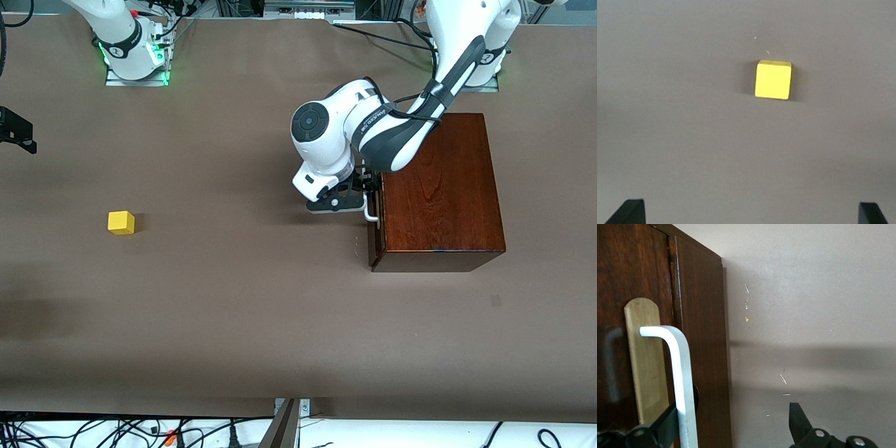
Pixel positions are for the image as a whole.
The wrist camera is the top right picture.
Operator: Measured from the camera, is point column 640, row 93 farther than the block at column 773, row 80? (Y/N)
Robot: Y
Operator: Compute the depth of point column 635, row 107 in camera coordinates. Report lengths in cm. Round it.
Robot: approximately 61 centimetres
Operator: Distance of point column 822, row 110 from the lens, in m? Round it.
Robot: approximately 0.58 metres
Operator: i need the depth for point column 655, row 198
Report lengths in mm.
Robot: approximately 653 millimetres
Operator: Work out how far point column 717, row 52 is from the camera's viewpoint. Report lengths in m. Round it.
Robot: approximately 0.57 metres
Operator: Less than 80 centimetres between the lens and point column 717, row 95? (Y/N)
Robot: Y
